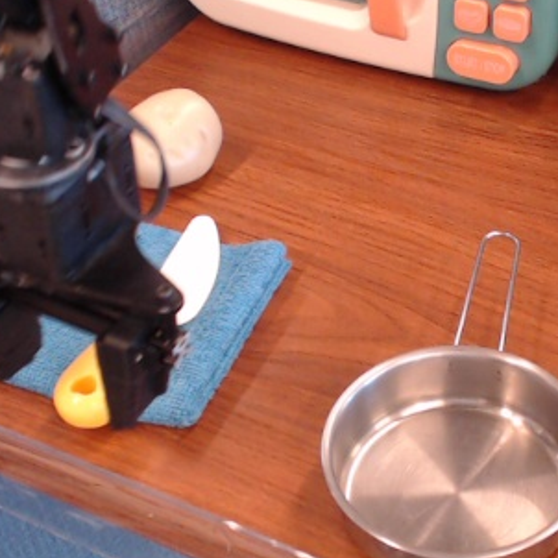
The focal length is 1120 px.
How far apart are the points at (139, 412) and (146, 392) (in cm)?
1.3
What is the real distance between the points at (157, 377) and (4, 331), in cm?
6.0
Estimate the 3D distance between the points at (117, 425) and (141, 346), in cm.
4.5
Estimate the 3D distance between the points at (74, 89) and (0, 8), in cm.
3.4
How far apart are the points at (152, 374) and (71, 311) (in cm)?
3.9
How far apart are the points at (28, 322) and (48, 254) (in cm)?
7.5
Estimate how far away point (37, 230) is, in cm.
36.1
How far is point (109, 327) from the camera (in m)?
0.385
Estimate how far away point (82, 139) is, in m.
0.356
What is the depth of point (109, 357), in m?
0.382
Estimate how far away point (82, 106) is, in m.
0.339
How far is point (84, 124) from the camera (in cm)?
36.2
